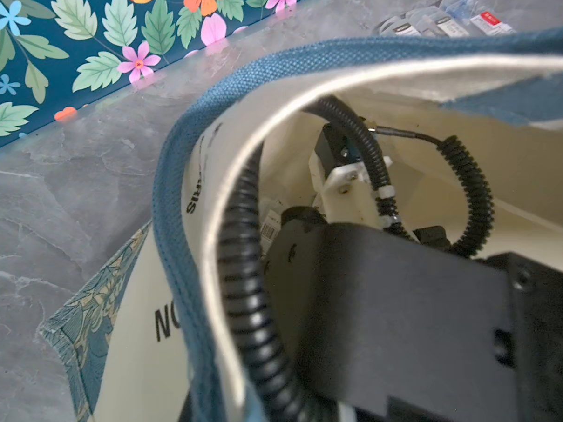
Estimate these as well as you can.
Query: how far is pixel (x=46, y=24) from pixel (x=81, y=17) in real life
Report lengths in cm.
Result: 4.1 cm.
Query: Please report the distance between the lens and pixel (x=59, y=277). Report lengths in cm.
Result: 32.0 cm.
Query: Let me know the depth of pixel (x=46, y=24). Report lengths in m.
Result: 0.331 m.
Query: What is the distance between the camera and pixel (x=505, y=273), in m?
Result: 0.100 m.
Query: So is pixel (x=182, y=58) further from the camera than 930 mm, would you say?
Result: Nope.
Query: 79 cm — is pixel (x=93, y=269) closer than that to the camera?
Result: Yep.
